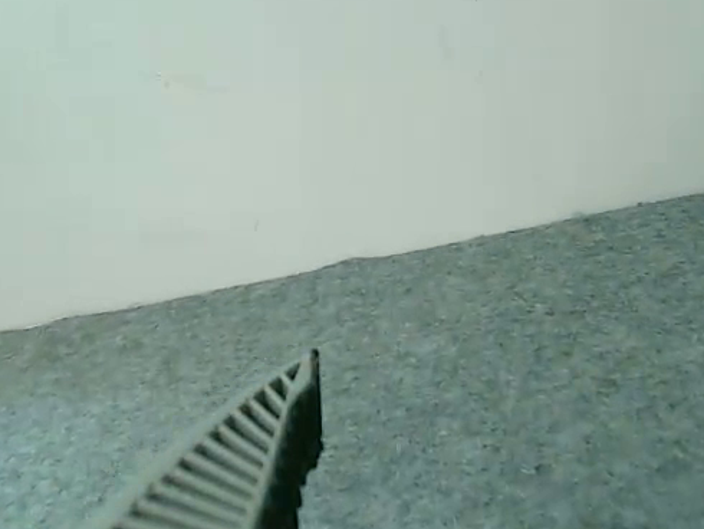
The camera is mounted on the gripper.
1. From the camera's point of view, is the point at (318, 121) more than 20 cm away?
yep
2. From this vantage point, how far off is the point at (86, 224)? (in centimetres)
That's 53.2 cm.
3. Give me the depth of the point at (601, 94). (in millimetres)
Maybe 444 mm.
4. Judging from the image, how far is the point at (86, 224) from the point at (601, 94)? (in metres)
Best guess: 0.405 m.
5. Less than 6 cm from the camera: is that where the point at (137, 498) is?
nope
